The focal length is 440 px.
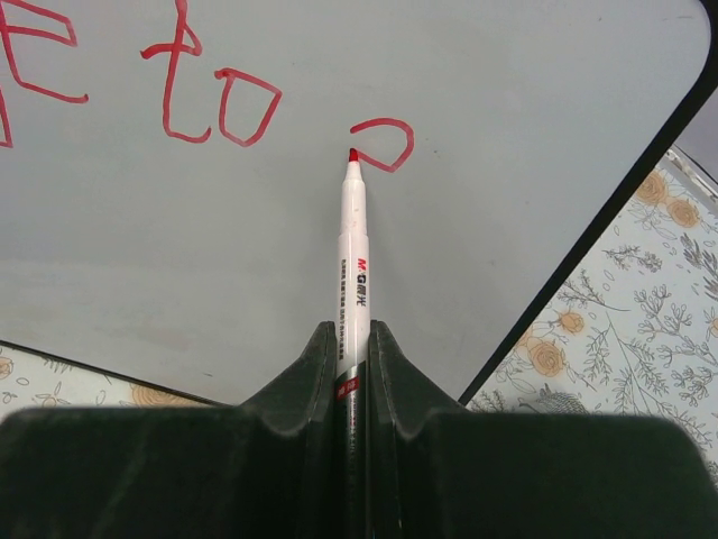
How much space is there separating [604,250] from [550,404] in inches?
5.78

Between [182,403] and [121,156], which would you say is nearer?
[121,156]

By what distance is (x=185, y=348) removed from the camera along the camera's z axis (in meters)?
0.27

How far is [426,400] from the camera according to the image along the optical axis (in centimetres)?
7.9

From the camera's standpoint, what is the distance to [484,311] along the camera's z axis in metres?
0.20

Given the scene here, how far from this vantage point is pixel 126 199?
7.70 inches

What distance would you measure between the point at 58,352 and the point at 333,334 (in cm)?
26.8

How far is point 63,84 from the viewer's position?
6.44 inches

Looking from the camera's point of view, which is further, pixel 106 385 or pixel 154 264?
pixel 106 385

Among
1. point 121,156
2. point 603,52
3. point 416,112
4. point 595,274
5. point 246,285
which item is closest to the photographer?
point 603,52

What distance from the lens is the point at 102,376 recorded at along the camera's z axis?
311 millimetres

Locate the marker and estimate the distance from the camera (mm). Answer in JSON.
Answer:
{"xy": [355, 247], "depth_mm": 134}

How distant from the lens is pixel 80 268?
0.23 m

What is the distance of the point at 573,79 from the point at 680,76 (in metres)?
0.03

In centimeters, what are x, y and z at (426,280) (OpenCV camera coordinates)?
(3.0, 0.2, 19.4)

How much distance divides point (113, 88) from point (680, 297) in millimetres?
437

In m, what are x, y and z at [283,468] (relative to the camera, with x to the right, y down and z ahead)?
(-0.006, 0.015, 0.034)

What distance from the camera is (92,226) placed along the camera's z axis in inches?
8.33
